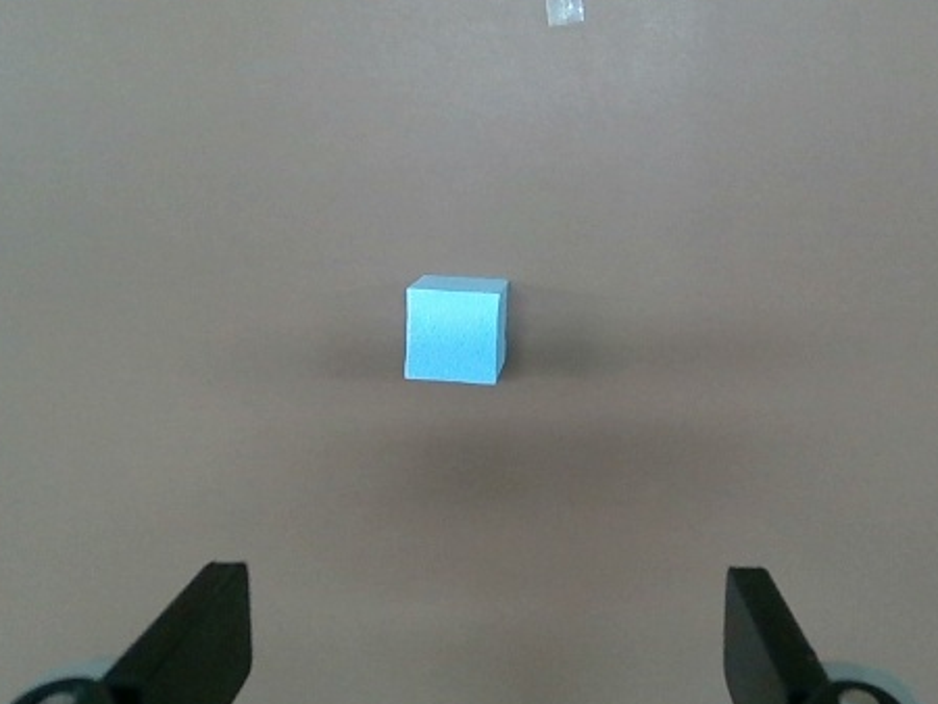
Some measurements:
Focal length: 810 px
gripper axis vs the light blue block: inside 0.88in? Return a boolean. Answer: False
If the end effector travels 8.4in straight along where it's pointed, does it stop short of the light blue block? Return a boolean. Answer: True
